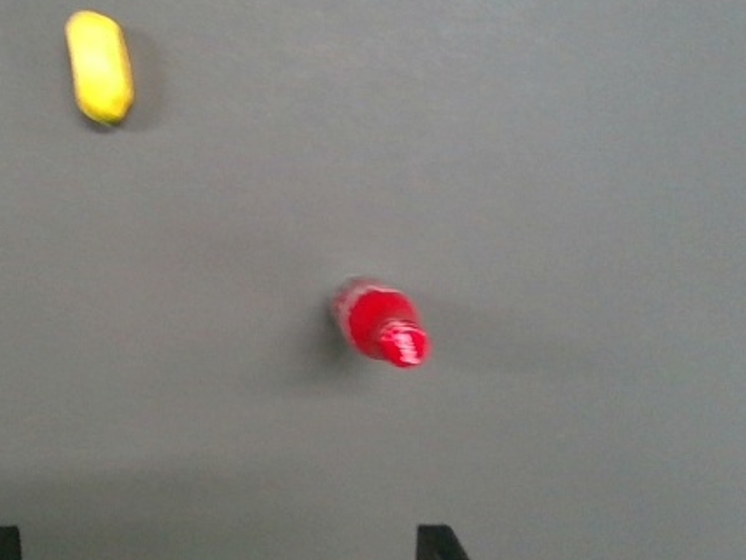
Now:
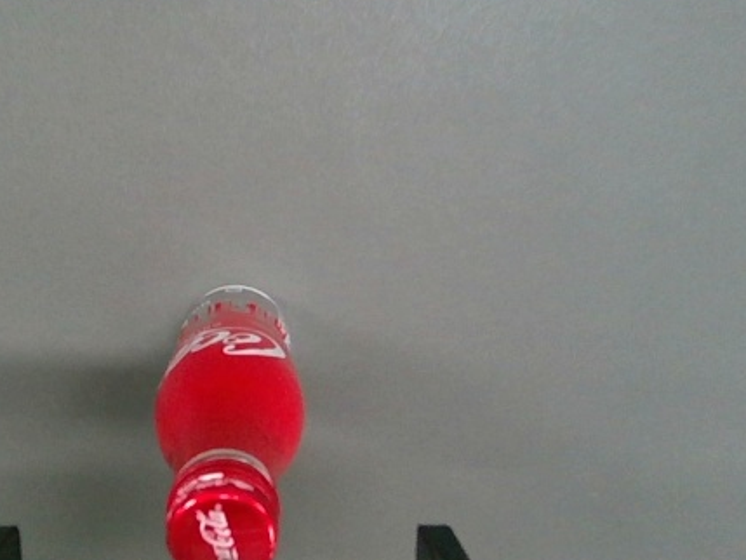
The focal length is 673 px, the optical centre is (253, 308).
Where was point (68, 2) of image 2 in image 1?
[255, 128]
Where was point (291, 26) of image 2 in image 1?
[374, 126]
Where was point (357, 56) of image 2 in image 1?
[411, 137]
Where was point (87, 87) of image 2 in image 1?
[268, 171]
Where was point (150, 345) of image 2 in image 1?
[312, 309]
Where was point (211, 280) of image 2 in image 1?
[343, 269]
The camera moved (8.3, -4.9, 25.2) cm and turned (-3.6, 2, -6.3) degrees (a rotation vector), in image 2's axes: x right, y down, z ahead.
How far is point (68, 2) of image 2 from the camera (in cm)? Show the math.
Match in image 1: (255, 128)
Lens distortion: small
Without the rotation = (255, 128) rotated by (3.6, -2, 6.3) degrees = (254, 82)
Parallax in x = 254 - 68 = 186 px
Pixels from centre = 254 - 253 = 1 px
Depth = (focal length × move right - pixels from centre × move ahead) / parallax = (673 × 8.3 - 1 × 25.2) / 186 = (5585.9 - 25.2) / 186 = 5560.7 / 186 = 29.9 cm
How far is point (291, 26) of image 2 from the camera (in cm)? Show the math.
Match in image 1: (374, 126)
Lens distortion: small
Without the rotation = (374, 126) rotated by (3.6, -2, 6.3) degrees = (374, 95)
Parallax in x = 374 - 291 = 83 px
Pixels from centre = 374 - 253 = 121 px
Depth = (focal length × move right - pixels from centre × move ahead) / parallax = (673 × 8.3 - 121 × 25.2) / 83 = (5585.9 - 3049.2) / 83 = 2536.7 / 83 = 30.6 cm
